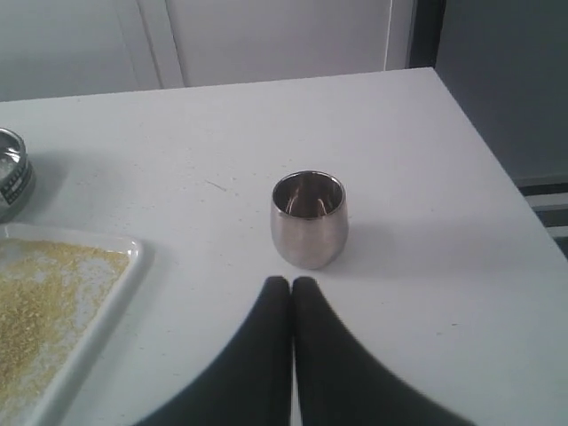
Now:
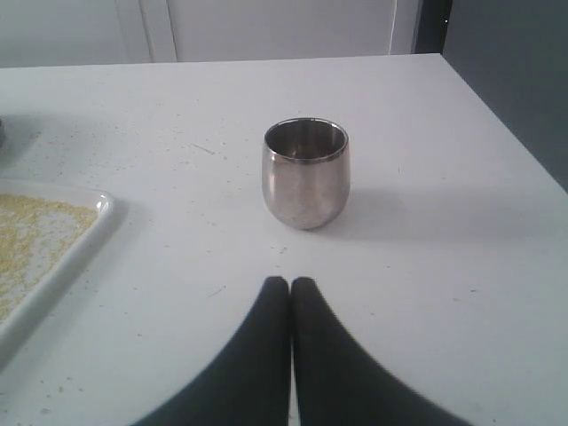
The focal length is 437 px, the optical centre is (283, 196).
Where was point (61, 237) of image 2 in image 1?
[100, 283]
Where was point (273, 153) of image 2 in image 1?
[280, 212]
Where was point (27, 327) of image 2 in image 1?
[83, 370]
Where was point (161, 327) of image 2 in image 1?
[194, 367]
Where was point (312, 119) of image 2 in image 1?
[314, 172]
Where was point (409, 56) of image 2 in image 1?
[404, 71]
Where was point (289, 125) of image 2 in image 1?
[292, 181]
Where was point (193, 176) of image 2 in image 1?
[208, 215]
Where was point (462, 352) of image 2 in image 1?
[443, 383]
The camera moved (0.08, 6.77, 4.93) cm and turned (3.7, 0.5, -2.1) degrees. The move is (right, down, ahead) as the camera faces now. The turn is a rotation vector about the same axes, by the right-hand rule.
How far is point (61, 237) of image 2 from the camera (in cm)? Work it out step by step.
In image 1: (100, 283)
Lens distortion: small
With the camera's turn undone = (100, 283) rotated by (-3.7, -0.5, 2.1) degrees = (89, 306)
Disparity in y = 306 - 237 = 69 px
Pixels from centre = 306 - 196 = 110 px
Depth = (focal length * move down - pixels from centre * move ahead) / disparity = (437 * 6.77 - 110 * 4.93) / 69 = (2958.49 - 542.3) / 69 = 2416.19 / 69 = 35.0 cm
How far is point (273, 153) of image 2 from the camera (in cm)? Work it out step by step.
In image 1: (280, 212)
Lens distortion: small
With the camera's turn undone = (280, 212) rotated by (-3.7, -0.5, 2.1) degrees = (275, 240)
Disparity in y = 240 - 153 = 87 px
Pixels from centre = 240 - 196 = 44 px
Depth = (focal length * move down - pixels from centre * move ahead) / disparity = (437 * 6.77 - 44 * 4.93) / 87 = (2958.49 - 216.92) / 87 = 2741.57 / 87 = 31.5 cm
